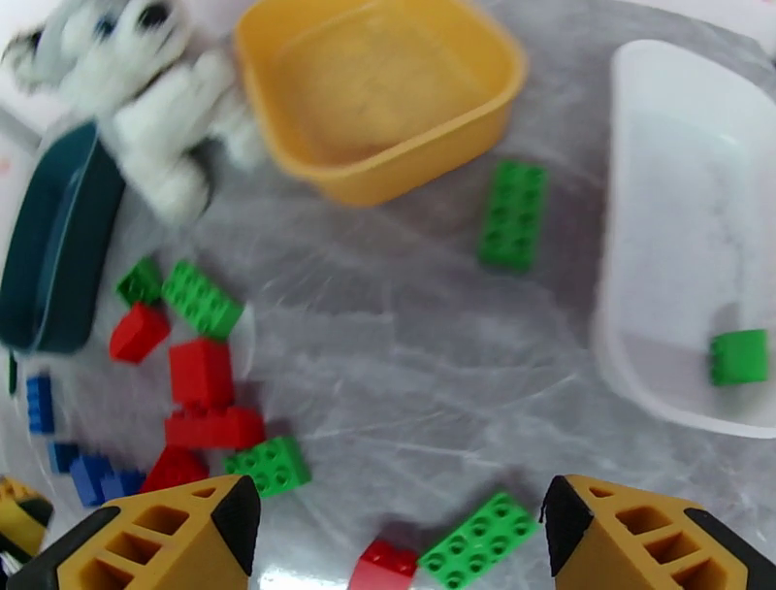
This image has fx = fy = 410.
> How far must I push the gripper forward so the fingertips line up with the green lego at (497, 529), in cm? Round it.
5 centimetres in the pointing direction.
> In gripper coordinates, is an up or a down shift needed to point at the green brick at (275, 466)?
It's down in the gripper's frame.
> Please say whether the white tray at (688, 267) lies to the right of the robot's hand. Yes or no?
Yes.
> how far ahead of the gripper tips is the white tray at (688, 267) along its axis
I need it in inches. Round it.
6 inches in the pointing direction.
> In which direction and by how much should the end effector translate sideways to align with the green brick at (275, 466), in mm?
Something like 73 millimetres left.
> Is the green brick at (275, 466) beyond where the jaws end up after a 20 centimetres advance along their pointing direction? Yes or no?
No.
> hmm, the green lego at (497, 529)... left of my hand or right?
The answer is right.
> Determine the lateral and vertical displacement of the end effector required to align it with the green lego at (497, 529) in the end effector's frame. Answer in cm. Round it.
Move the gripper 5 centimetres right and 11 centimetres down.
